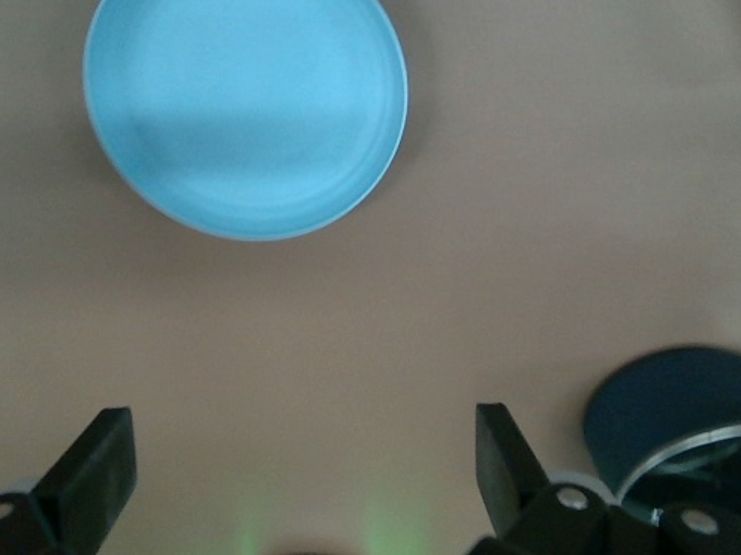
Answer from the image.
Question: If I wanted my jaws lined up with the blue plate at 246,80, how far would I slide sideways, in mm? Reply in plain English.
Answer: Roughly 51mm left for the blue plate at 246,80.

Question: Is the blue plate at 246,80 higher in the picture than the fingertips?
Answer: Yes.

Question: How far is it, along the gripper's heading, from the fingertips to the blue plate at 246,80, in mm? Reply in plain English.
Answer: Around 229mm forward.

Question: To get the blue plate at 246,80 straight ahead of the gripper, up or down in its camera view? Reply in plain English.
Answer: Up from the camera's view.

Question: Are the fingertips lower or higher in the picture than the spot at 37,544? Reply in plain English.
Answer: In the picture, the fingertips appear higher than the spot at 37,544.

